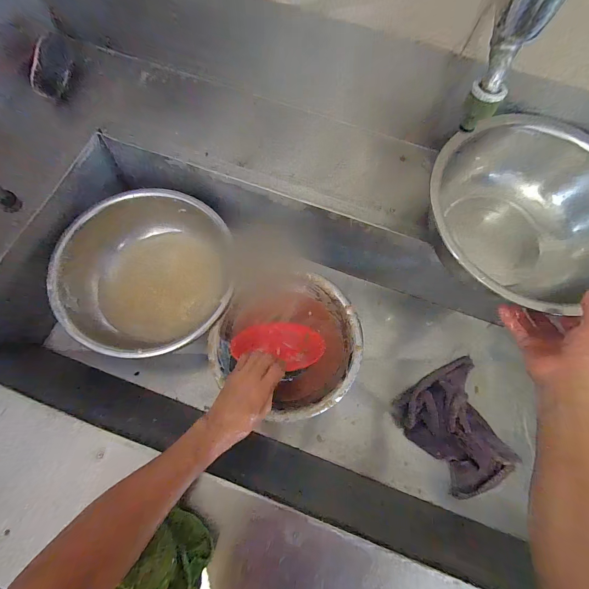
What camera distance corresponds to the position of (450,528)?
532 mm

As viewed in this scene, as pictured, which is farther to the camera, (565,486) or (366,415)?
(366,415)

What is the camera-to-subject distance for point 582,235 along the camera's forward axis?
19.20 inches

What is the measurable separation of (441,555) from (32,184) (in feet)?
3.750

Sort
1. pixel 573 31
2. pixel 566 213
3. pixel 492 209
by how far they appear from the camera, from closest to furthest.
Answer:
pixel 566 213 < pixel 492 209 < pixel 573 31

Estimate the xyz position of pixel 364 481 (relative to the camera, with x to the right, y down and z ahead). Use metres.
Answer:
(0.140, 0.375, 0.568)

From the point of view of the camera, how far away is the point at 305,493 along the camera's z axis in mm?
549

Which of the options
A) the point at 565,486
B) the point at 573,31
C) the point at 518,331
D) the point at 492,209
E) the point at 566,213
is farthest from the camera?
the point at 573,31

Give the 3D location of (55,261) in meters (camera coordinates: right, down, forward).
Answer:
(-0.455, -0.062, 0.539)

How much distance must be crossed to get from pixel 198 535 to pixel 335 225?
549 mm

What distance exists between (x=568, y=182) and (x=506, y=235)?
0.120m

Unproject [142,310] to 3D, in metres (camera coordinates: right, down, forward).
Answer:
(-0.333, 0.035, 0.618)

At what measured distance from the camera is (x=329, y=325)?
0.620 meters

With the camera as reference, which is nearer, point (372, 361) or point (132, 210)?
point (132, 210)

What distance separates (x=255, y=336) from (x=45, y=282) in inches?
15.72

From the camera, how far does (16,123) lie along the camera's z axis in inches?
23.31

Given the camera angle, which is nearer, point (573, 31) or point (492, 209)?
point (492, 209)

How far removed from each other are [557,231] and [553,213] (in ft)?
0.109

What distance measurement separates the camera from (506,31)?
24.5 cm

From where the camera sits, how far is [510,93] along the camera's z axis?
0.496 metres

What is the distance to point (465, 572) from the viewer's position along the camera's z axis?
513 mm

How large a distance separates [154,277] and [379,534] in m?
0.688

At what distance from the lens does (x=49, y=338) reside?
0.585 meters
